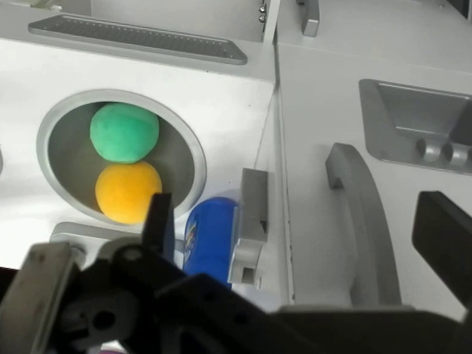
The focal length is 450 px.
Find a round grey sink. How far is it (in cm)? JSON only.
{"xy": [179, 152], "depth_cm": 42.4}
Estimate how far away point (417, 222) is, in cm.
16.2
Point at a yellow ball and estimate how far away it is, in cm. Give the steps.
Pixel: (128, 190)
Edges: (96, 197), (162, 190)
Span in the image = √((162 - 96)² + (197 - 190)²) = 66 px
Actual span ≈ 6.5 cm
Depth = focal length × actual span / span in the image = 450 × 6.5 / 66 = 44.3 cm
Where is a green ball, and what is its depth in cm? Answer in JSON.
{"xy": [125, 133], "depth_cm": 41.5}
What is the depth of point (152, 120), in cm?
42.3
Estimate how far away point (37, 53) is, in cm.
36.4
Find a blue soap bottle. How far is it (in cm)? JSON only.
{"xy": [211, 235], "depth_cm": 38.1}
